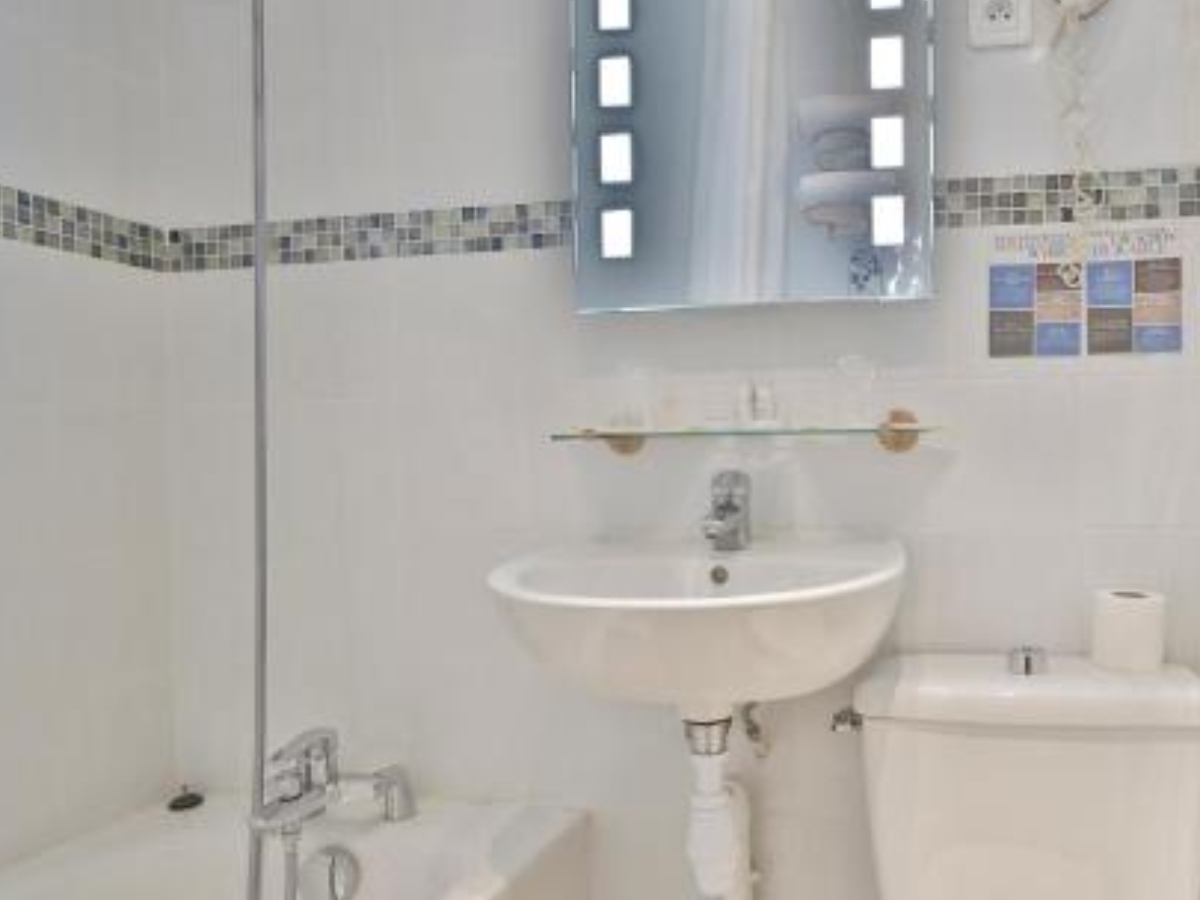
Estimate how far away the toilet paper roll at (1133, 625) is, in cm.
132.9
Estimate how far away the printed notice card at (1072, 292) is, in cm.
139.6
